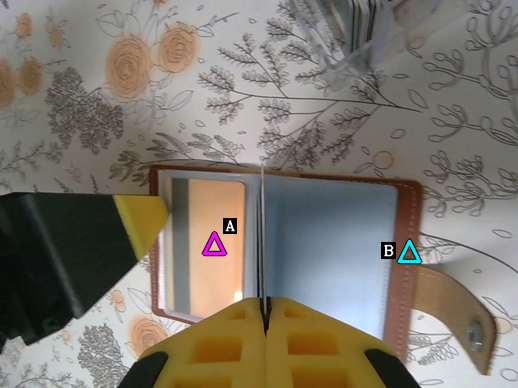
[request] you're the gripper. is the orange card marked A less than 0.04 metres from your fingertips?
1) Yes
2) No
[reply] 2) No
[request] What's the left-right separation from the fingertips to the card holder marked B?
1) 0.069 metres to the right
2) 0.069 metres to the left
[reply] 1) 0.069 metres to the right
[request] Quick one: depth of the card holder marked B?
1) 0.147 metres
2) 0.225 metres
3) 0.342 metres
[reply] 1) 0.147 metres
